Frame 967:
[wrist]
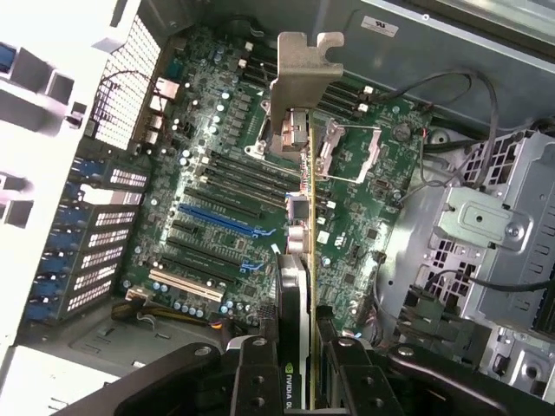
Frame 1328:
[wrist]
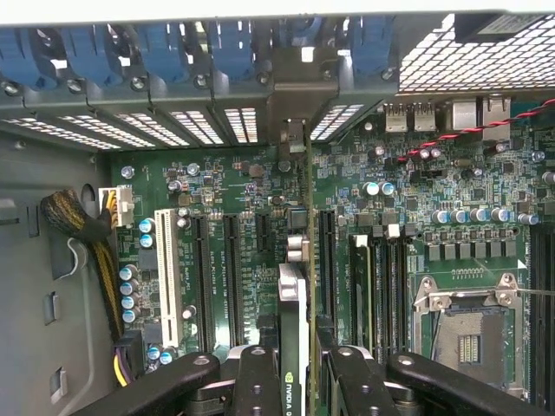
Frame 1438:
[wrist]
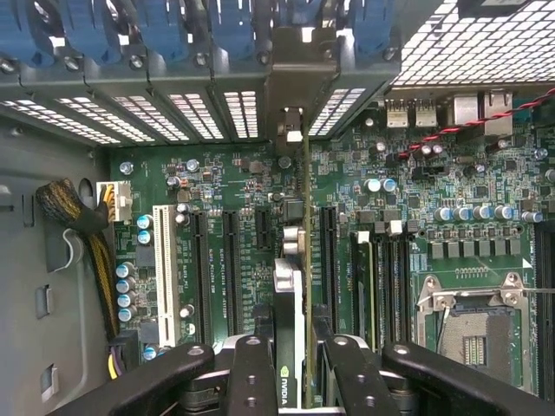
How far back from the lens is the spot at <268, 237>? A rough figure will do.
About 215mm
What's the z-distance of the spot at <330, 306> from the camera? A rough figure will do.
About 218mm
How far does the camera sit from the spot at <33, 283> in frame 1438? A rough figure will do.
About 151mm
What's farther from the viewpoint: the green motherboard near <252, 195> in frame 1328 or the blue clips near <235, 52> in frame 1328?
The green motherboard
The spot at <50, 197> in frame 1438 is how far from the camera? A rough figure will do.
About 147mm
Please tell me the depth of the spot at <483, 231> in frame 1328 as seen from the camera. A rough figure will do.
About 228mm
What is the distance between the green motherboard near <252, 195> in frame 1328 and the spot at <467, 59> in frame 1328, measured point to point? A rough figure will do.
About 135mm
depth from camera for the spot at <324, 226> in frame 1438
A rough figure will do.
About 216mm
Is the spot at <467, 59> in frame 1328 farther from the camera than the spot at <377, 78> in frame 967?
Nope
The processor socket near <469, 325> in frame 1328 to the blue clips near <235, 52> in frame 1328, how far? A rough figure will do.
About 229mm
